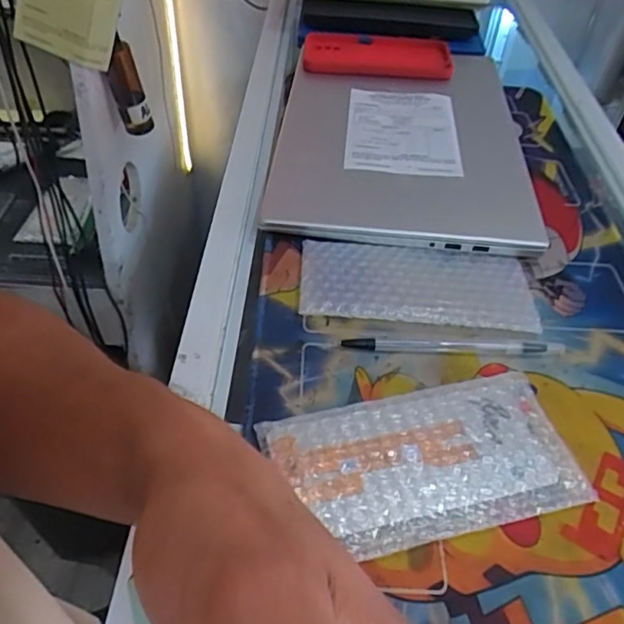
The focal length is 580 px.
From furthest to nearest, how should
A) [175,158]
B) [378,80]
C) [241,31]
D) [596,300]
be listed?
[175,158] > [241,31] > [378,80] > [596,300]

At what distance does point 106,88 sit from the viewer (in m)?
0.68

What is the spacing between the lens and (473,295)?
16.27 inches

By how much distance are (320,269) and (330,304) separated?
0.124ft

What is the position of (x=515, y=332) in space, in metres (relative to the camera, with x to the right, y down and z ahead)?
(0.139, 0.014, 0.395)

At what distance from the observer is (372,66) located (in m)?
0.62

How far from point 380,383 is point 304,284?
9.2cm

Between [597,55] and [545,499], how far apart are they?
2.605 feet

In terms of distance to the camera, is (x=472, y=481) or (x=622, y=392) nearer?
(x=472, y=481)

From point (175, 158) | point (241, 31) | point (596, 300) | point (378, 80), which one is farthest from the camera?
point (175, 158)

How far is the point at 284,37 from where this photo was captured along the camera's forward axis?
2.497ft

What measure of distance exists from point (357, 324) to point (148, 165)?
61.6 cm

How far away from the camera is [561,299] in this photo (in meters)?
0.43

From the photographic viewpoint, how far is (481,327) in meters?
0.40

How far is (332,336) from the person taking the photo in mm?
392

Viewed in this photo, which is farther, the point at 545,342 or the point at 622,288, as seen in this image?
the point at 622,288

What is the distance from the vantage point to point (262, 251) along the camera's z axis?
1.497ft

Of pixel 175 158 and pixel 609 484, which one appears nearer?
pixel 609 484

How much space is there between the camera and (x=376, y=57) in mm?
651

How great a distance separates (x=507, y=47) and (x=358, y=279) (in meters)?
0.73

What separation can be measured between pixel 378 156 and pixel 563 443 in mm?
292

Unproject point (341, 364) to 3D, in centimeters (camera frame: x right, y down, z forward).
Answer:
(1.9, 3.4, 37.9)

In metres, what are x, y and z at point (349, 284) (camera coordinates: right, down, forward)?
(0.027, -0.020, 0.412)
